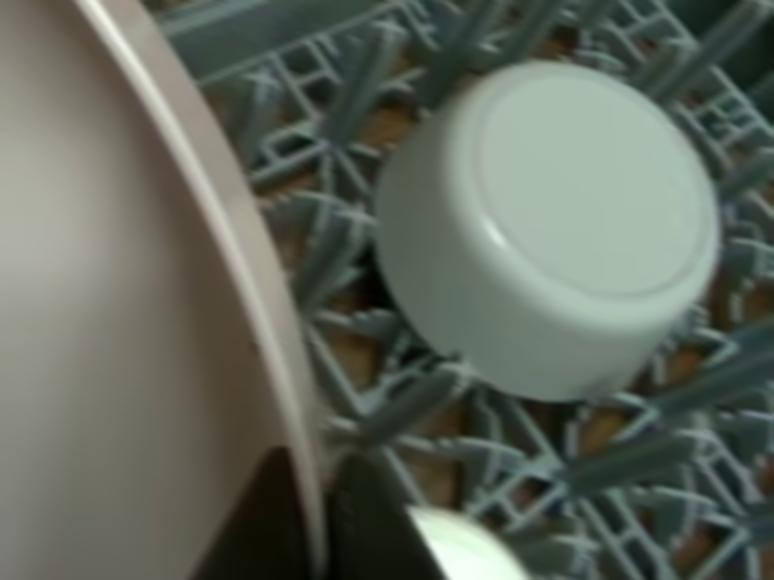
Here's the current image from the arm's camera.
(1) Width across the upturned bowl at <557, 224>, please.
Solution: That'd be about 10.2 cm.
